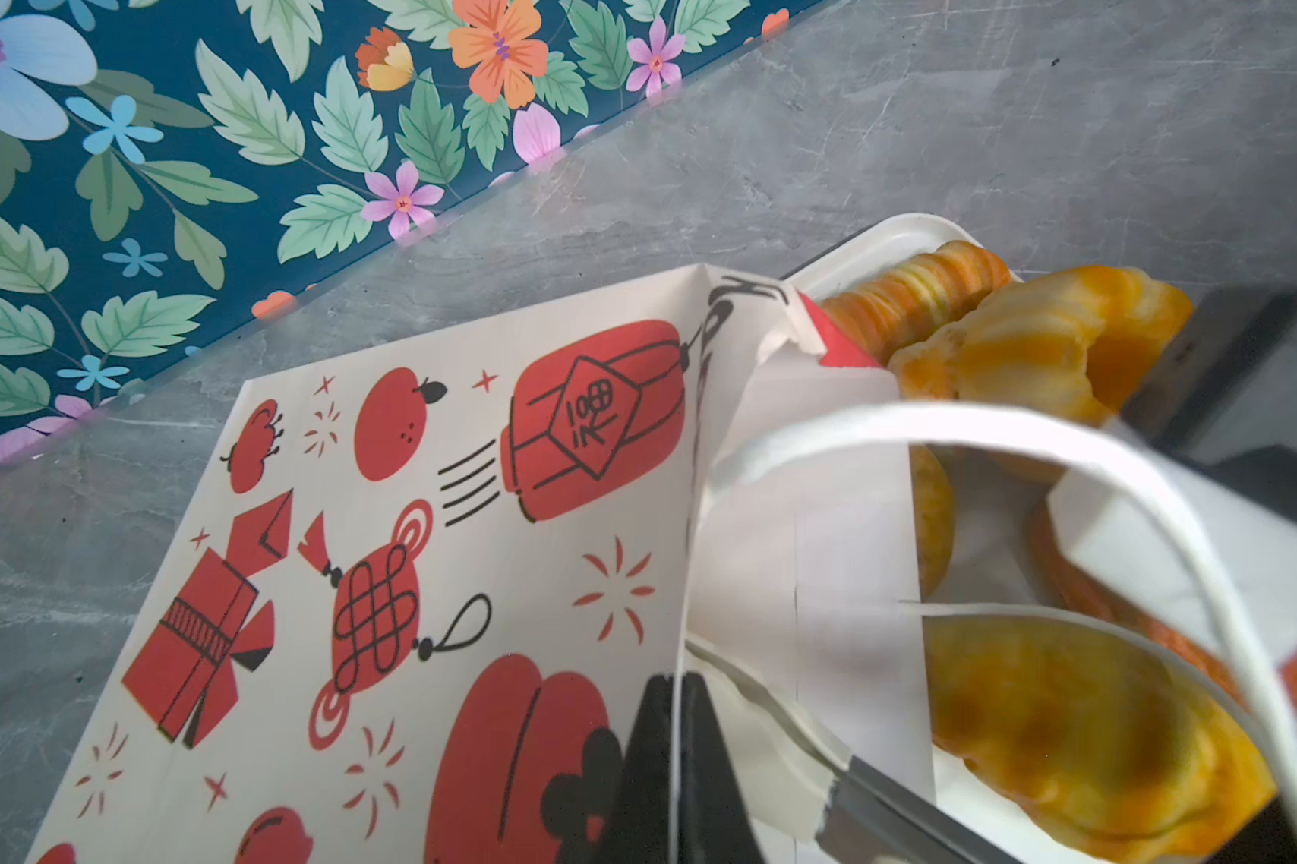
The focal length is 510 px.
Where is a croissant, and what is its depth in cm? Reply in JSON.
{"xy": [1081, 729], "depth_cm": 17.2}
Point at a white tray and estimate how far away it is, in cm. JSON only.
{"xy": [899, 235], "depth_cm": 33.3}
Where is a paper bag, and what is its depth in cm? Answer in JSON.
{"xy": [402, 638], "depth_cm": 14.4}
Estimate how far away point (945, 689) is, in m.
0.200
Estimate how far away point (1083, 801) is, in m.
0.172
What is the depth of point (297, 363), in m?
0.370
